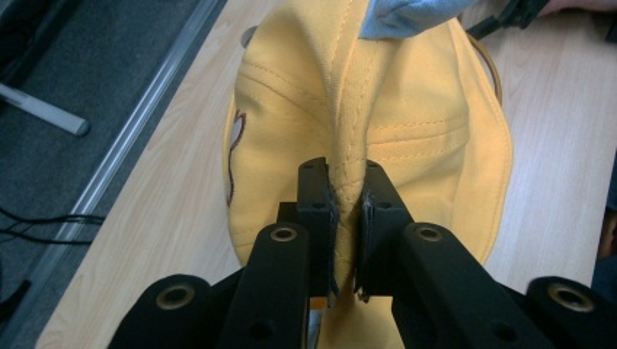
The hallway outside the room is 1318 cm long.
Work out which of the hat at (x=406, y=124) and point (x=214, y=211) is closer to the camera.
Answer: the hat at (x=406, y=124)
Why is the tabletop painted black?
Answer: The tabletop isn't black; it has a light wood finish.
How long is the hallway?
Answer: 1318 cm
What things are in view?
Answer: A yellow cloth item with a light blue part, a black gripper, a wooden table, dark cables and a grey floor.
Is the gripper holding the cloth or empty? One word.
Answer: Holding
